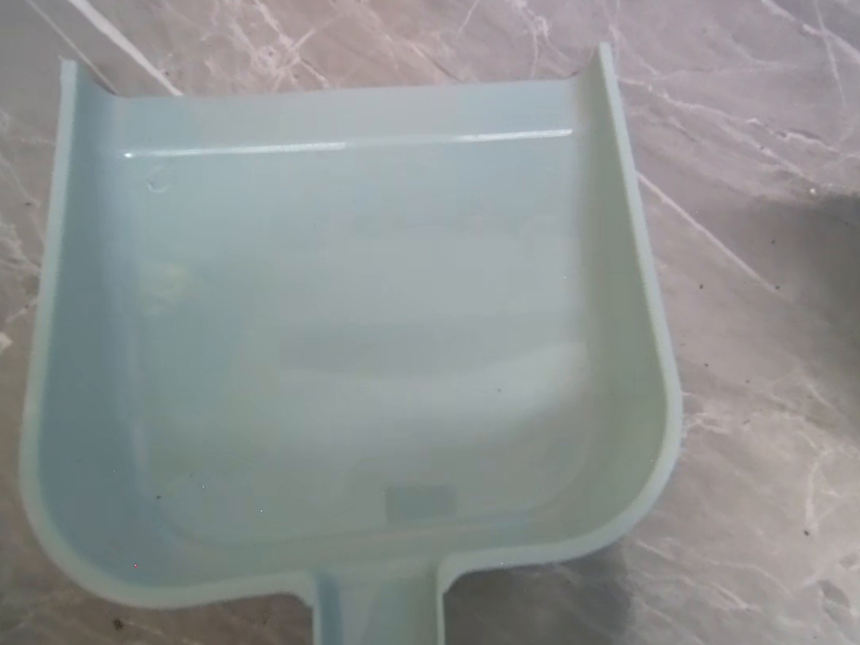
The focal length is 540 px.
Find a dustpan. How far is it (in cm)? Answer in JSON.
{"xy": [352, 385], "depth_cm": 12.3}
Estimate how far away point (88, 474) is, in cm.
10.6
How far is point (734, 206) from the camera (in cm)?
14.2
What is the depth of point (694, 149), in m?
0.145
